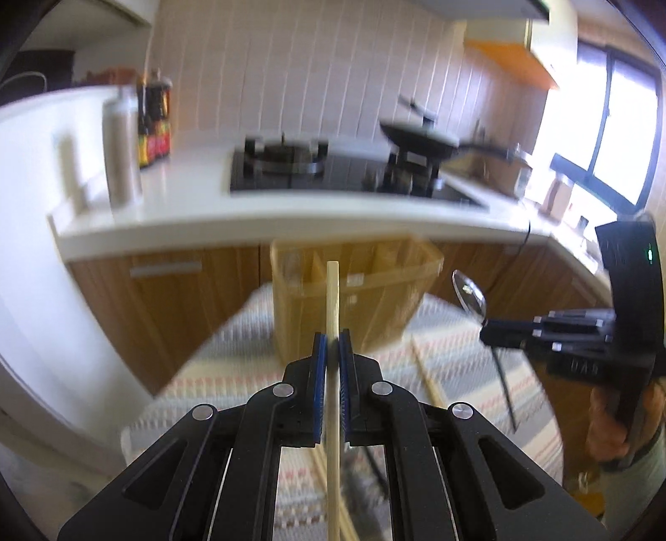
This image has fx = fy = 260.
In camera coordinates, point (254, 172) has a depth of 0.523 meters.
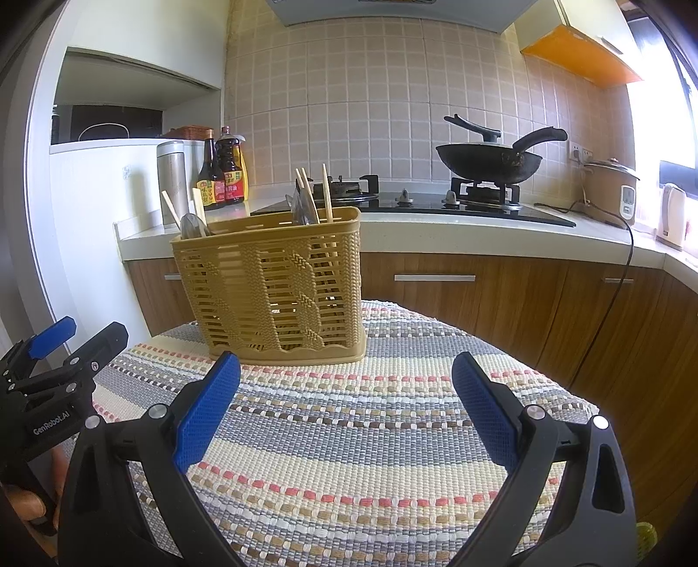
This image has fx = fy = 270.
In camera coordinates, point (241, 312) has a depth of 0.242 meters.
